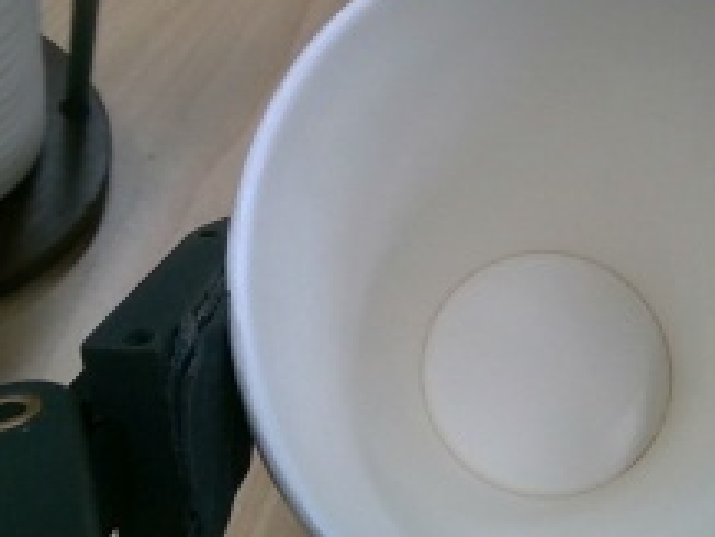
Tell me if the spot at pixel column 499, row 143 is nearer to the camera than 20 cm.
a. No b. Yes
b
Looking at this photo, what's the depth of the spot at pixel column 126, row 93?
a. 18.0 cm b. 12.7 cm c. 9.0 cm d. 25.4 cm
d
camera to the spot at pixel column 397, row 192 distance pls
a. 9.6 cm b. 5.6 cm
a
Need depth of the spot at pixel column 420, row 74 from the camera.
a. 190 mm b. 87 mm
b
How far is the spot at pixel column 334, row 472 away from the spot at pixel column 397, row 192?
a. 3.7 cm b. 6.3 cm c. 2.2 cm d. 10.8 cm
a
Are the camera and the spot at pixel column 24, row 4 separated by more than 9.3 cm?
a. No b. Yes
b
